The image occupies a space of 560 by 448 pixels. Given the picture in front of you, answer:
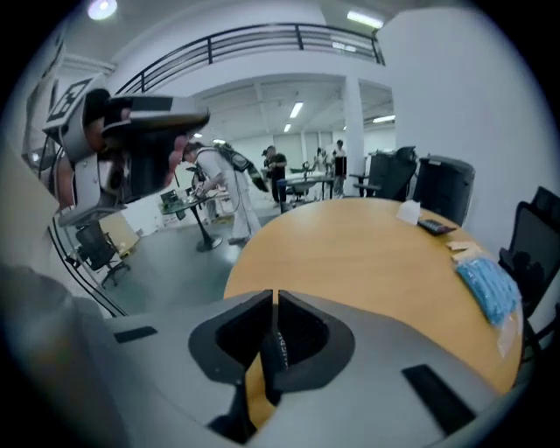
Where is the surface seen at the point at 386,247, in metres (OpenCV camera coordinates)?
(0.324, 0.071, 0.336)

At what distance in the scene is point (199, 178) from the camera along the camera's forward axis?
2747mm

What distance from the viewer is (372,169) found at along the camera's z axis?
5.328ft

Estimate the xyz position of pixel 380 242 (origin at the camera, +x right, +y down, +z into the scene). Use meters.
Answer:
(0.317, 0.060, 0.357)

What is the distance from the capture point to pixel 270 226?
0.535m

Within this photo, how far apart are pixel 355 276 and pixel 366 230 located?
8.46 inches

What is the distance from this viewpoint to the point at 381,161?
1405mm

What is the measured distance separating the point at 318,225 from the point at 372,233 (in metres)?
0.197

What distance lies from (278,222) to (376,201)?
55.6 cm

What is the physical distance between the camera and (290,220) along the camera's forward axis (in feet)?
1.817

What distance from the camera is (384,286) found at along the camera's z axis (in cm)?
23.8

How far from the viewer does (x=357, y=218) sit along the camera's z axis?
50.4 cm

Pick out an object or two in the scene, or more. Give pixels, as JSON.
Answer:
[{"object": "dark case", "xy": [273, 352]}]

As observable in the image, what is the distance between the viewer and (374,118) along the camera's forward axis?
3.291 m
